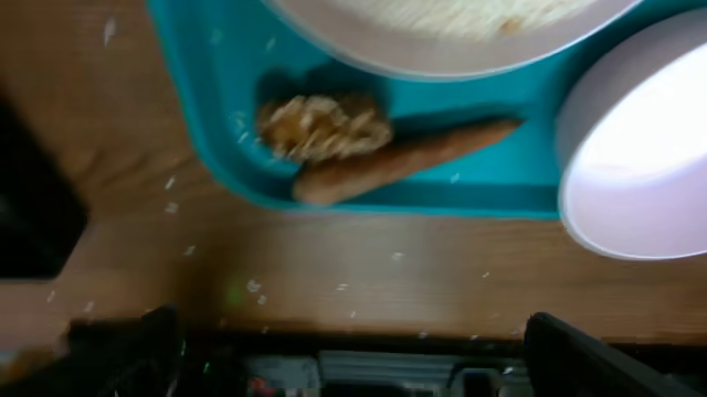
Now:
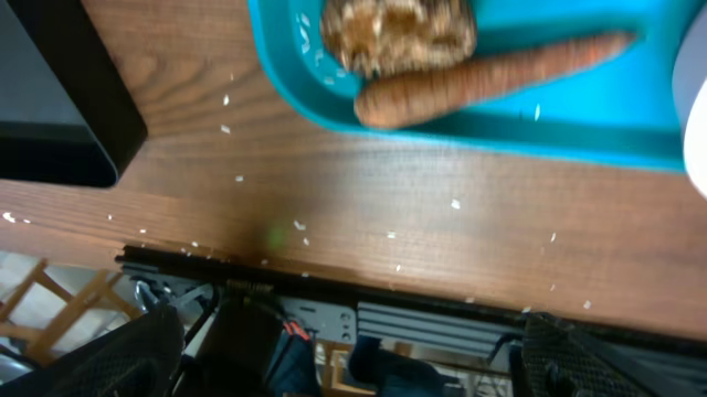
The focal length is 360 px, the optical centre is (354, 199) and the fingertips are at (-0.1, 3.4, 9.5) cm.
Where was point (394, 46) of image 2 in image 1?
[323, 141]
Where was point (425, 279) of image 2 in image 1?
[380, 321]
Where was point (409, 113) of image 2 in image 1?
[343, 192]
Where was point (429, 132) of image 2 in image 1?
[362, 204]
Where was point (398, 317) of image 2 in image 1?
[358, 359]
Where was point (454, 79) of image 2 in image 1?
[379, 165]
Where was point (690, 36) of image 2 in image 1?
[563, 115]
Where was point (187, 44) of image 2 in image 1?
[125, 138]
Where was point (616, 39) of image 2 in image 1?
[504, 126]
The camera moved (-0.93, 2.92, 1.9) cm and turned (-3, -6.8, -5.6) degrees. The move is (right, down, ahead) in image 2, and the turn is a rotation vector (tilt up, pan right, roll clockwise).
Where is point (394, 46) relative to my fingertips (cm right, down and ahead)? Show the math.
Match in image 1: (323, 141)
Lens distortion: small
With the camera's turn undone = (323, 141) rotated by (3, 6.8, 5.6) degrees = (372, 121)
Shift in y = 121 - 46 = 75 px
Pixels from centre = 121 - 199 = -78 px
Depth = (focal length · move down - pixels from centre · move ahead) / shift = (360 · 2.92 - (-78) · 1.9) / 75 = (1051.2 - (-148.2)) / 75 = 1199.4 / 75 = 16.0 cm
Right of the camera = (x - centre x) · depth / focal length = (394 - 354) · 16.0 / 360 = 1.8 cm
Down from the camera = (y - centre y) · depth / focal length = (46 - 199) · 16.0 / 360 = -6.8 cm
Offset = (right, down, depth) - fingertips = (1.8, -6.8, 16.0) - (-0.1, 3.4, 9.5) = (1.9, -10.2, 6.5) cm
Between the fingers? no
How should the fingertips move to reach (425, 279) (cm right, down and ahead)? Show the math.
Match in image 1: (380, 321)
Lens distortion: small
With the camera's turn undone = (380, 321) rotated by (3, 6.8, 5.6) degrees = (411, 306)
Shift in y = 306 - 279 = 27 px
Pixels from centre = 306 - 199 = 107 px
Depth = (focal length · move down - pixels from centre · move ahead) / shift = (360 · 2.92 - 107 · 1.9) / 27 = (1051.2 - 203.3) / 27 = 847.9 / 27 = 31.4 cm
Right of the camera = (x - centre x) · depth / focal length = (425 - 354) · 31.4 / 360 = 6.2 cm
Down from the camera = (y - centre y) · depth / focal length = (279 - 199) · 31.4 / 360 = 7.0 cm
Offset = (right, down, depth) - fingertips = (6.2, 7.0, 31.4) - (-0.1, 3.4, 9.5) = (6.3, 3.6, 21.9) cm
Between the fingers? no
